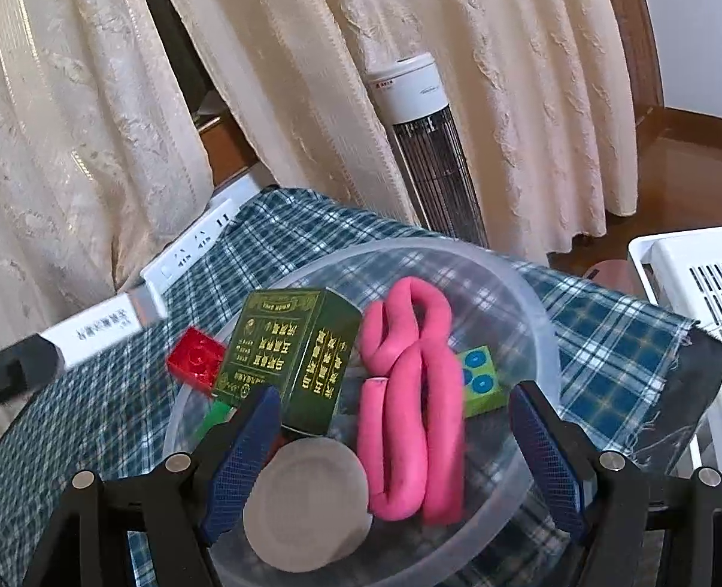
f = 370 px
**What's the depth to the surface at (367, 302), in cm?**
26.4 cm

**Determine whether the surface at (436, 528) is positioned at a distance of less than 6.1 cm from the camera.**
No

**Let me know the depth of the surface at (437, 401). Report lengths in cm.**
14.1 cm

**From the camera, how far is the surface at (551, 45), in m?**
0.744 m

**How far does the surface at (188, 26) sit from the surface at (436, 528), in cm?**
67.5 cm

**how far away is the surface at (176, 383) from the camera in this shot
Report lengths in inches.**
11.6 in

